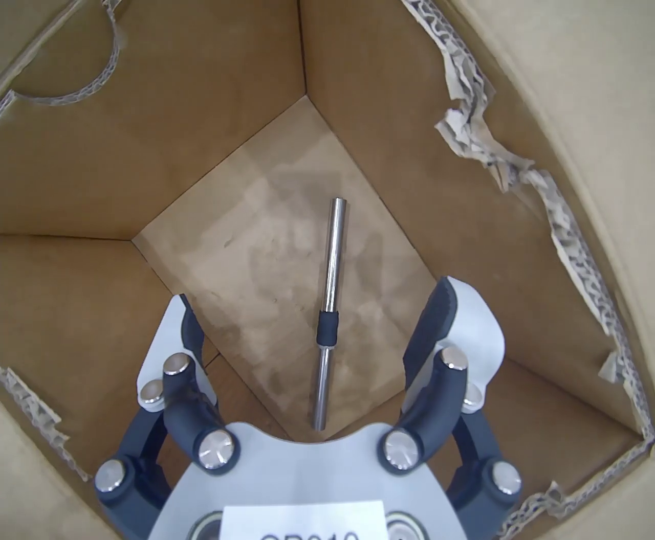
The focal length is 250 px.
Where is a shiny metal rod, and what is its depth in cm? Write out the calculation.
Pixel: (330, 287)
Endpoints: (317, 430), (341, 197)
Size in the image = sqrt((341 - 317)^2 + (430 - 197)^2) = 234 px
Real size ≈ 23.4 cm
Depth = focal length * real size / size in the image = 250 * 23.4 / 234 = 25.0 cm
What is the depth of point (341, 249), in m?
0.24
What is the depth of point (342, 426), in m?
0.26
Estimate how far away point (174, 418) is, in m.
0.07
